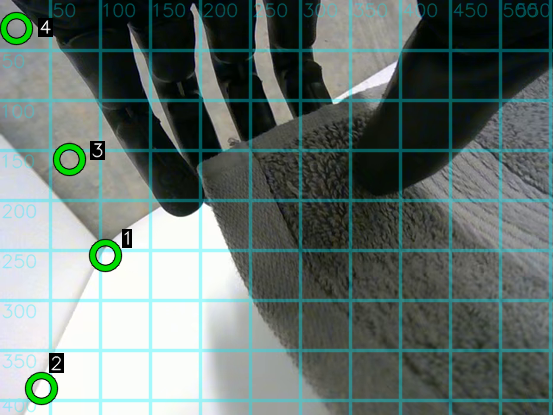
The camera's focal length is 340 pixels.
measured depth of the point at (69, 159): 20 in
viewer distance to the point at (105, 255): 19 in
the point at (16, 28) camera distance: 17 in
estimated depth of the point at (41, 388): 11 in
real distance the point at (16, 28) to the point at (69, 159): 7 in
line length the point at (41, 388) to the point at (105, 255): 9 in
